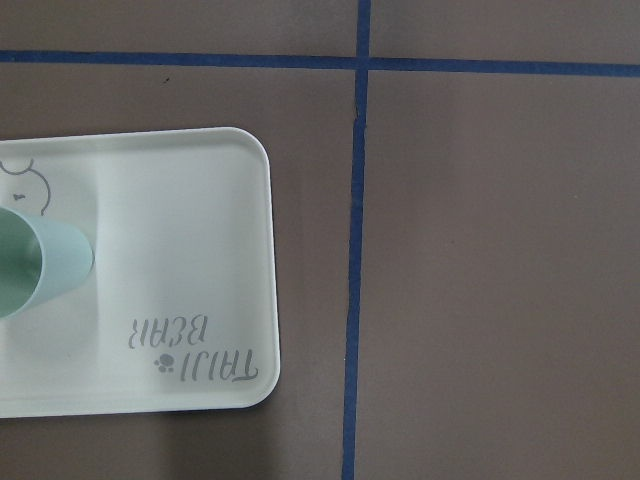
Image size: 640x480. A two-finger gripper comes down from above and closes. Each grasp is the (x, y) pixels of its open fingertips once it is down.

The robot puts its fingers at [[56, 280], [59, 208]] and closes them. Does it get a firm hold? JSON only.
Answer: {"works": false, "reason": "finger_hits_object"}

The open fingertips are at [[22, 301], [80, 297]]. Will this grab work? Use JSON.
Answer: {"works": true}

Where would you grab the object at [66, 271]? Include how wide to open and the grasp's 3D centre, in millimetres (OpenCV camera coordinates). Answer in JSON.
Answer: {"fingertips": [[22, 199], [60, 319]], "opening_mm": 87, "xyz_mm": [-195, 14, 321]}

